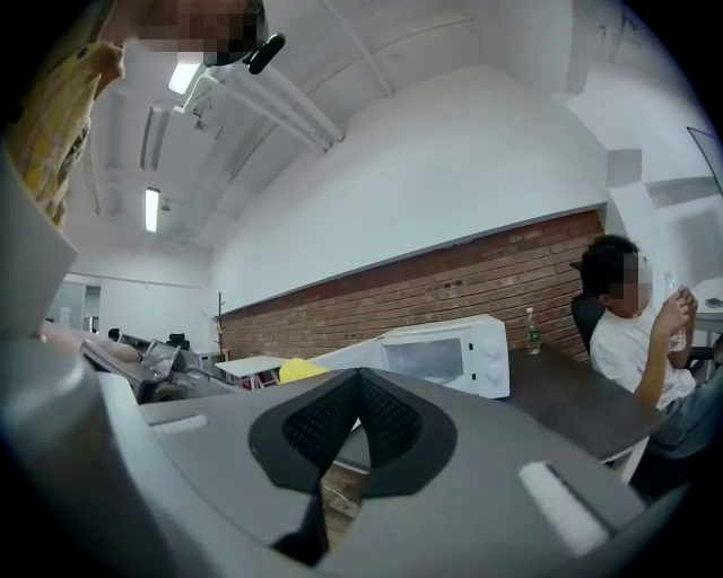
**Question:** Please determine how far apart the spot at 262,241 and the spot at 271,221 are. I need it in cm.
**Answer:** ~26.6cm

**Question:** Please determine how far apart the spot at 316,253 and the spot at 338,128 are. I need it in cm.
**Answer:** ~126.5cm

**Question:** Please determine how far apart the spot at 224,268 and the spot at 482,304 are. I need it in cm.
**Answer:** ~375.6cm

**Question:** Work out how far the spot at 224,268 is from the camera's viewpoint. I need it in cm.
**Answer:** ~267.1cm

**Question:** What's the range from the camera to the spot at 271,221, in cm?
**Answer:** ~182.8cm

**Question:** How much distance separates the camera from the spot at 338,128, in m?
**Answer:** ~1.282m

